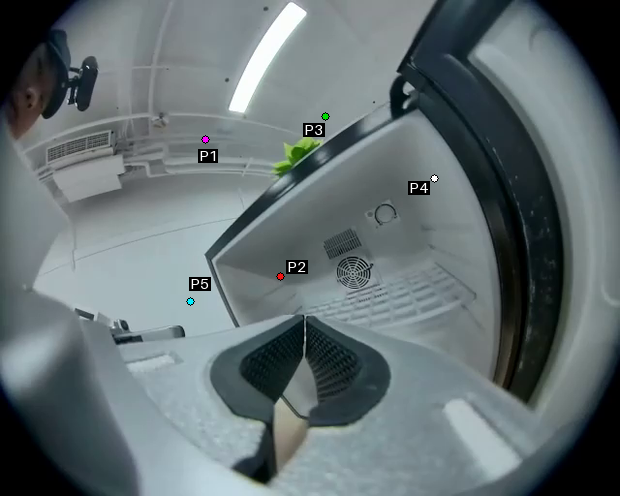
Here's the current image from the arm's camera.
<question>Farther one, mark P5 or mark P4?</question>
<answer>mark P5</answer>
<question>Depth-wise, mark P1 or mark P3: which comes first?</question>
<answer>mark P1</answer>
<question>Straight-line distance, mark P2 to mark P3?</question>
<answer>roughly 3620 millimetres</answer>
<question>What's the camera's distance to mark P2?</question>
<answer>roughly 392 millimetres</answer>
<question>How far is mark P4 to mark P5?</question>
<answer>roughly 2220 millimetres</answer>
